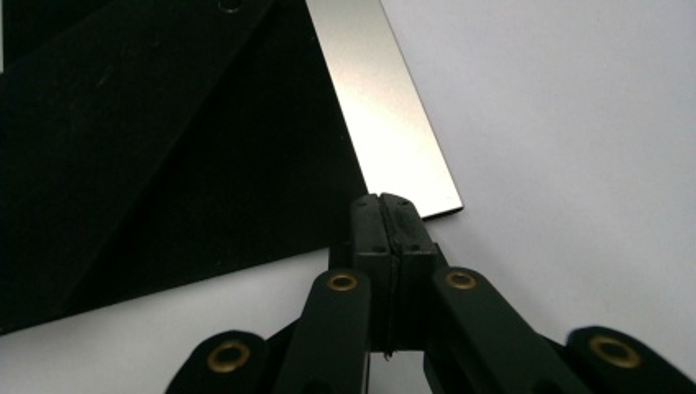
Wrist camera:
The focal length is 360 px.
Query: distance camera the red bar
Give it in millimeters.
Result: This photo doesn't show any red bar.
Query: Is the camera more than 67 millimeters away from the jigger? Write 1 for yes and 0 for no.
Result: I can't find the jigger in this picture.
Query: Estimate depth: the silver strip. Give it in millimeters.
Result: 127 millimeters
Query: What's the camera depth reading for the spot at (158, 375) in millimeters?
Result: 95 millimeters
